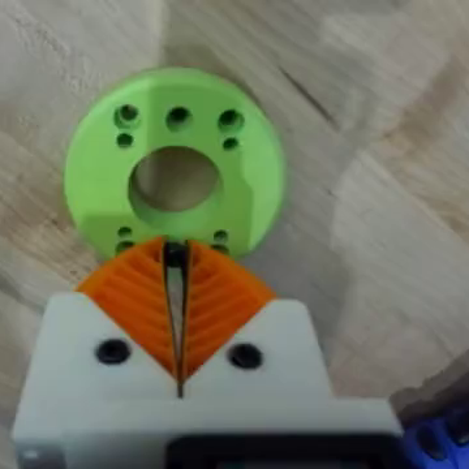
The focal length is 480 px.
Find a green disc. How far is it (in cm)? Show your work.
Location: (175, 108)
Endpoints: (66, 162), (283, 160)
Apparent size = √((283 - 66)² + (162 - 160)²) = 217 px
True size ≈ 8.3 cm
Distance from the camera = focal length · true size / apparent size = 480 · 8.3 / 217 = 18.4 cm
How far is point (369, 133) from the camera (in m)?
0.198
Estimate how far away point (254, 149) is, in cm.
18.0
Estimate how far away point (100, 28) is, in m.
0.179
